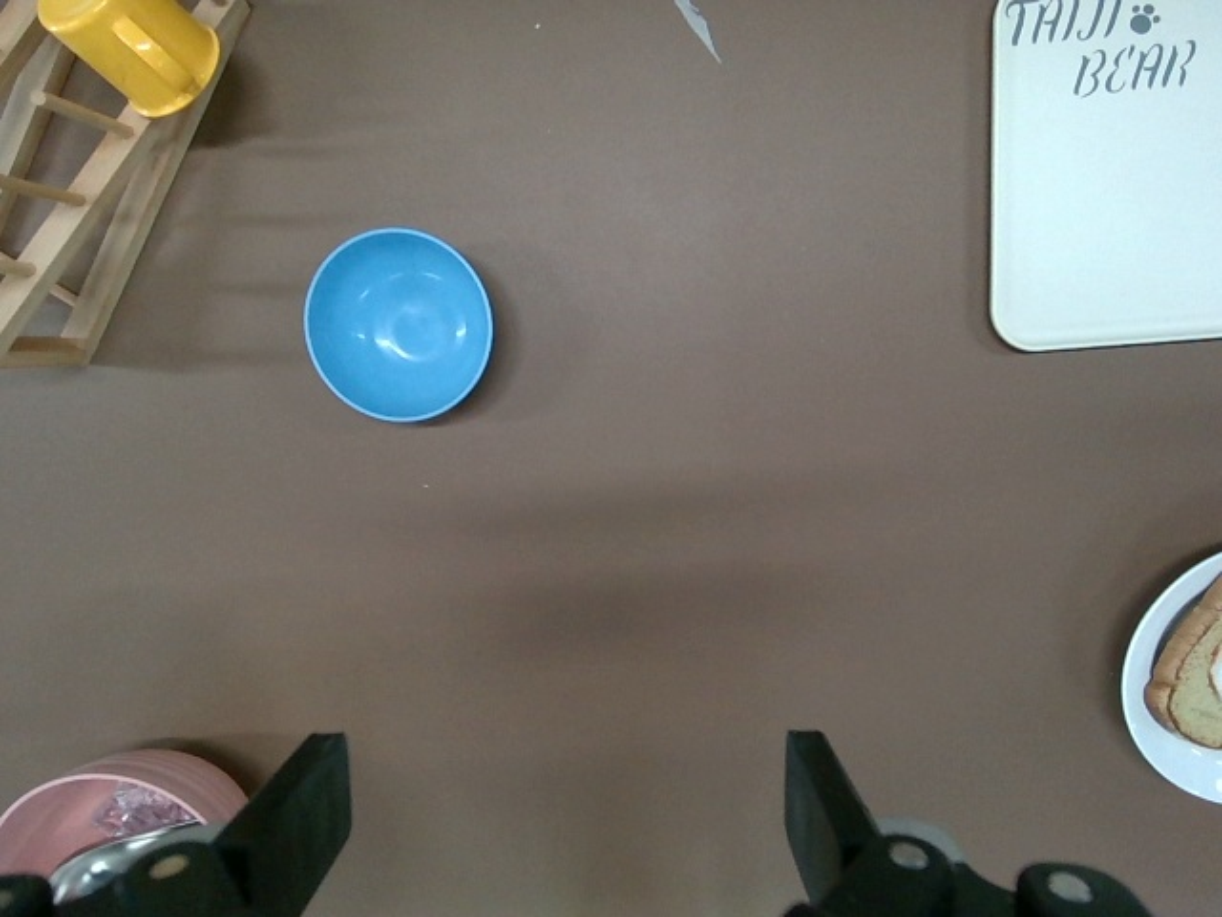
Q: Which way, right or left, should the pink bowl located at (48, 826) be pushed, as seen from the camera, to bring it to the middle of the picture?
[a] right
[b] left
A: a
Q: Suppose the image is cut down the middle and the two halves trade places. Would the bread located at (1180, 692) then sit in the right-hand half?
[a] yes
[b] no
A: b
